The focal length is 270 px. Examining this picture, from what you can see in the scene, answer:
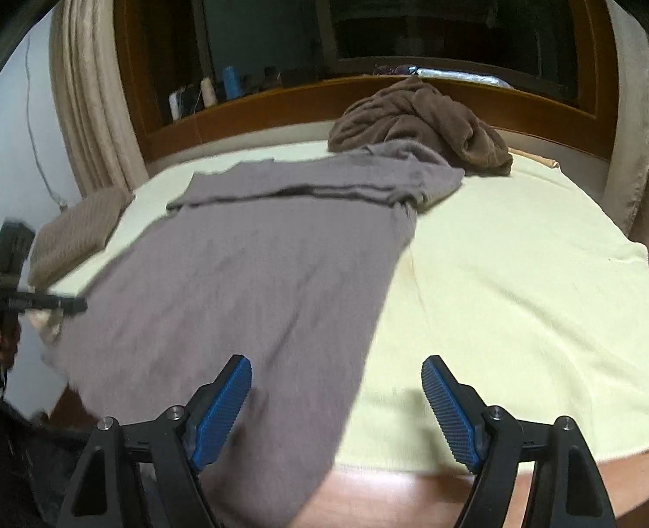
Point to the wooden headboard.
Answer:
[267,105]

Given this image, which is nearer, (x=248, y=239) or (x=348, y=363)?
(x=348, y=363)

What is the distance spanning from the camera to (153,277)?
0.242 metres

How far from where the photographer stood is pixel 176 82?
2.447 ft

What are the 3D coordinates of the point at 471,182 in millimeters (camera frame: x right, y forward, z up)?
(209, 333, 121)

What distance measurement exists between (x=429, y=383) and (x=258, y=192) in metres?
0.338

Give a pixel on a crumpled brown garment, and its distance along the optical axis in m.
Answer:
[419,123], 0.371 m

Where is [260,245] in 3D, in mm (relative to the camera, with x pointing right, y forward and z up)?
(-61, 254, 18)

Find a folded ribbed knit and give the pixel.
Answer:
[79,227]

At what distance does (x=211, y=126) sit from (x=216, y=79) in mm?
159

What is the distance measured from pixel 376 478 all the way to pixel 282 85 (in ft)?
2.474

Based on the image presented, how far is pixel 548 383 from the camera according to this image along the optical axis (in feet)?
0.344

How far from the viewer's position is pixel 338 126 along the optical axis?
53.1cm

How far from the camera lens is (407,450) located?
0.100 metres

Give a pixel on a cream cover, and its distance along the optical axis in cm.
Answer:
(506, 284), 17.4 cm

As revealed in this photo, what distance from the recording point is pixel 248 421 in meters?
0.121

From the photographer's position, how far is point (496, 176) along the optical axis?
35.2 centimetres

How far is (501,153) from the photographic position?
33.6 cm

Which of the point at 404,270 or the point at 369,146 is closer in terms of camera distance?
the point at 404,270

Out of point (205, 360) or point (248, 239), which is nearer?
point (205, 360)

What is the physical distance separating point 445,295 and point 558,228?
20.9 centimetres
